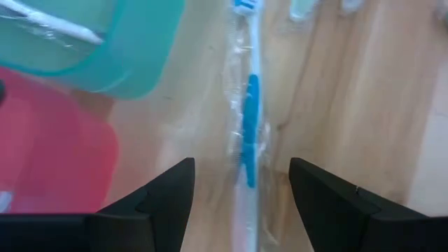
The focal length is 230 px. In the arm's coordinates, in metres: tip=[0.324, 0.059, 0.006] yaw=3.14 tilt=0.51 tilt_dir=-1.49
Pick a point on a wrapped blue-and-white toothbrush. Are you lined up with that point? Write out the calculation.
Wrapped blue-and-white toothbrush: at (248, 119)
Going straight down, the gripper lands at: (245, 167)
Error right in the image ≈ 0.002 m
Error up in the image ≈ 0.027 m
Image right, in the arm's axes = (cos(yaw), sin(yaw)) = (cos(3.14), sin(3.14)) = (-1.000, 0.002)
Image up, in the arm's axes = (-sin(yaw), cos(yaw)) = (-0.002, -1.000)
Move = error right × image right + error up × image up = 0.002 × (-1.000, 0.002) + 0.027 × (-0.002, -1.000) = (-0.002, -0.027) m
Target = tip + move = (0.324, 0.059) + (-0.002, -0.027) = (0.322, 0.032) m
Length of the move = √((-0.002)² + (-0.027)²) = 0.027 m
Lined up (within 0.02 m)? 0.027 ≥ 0.02, so no
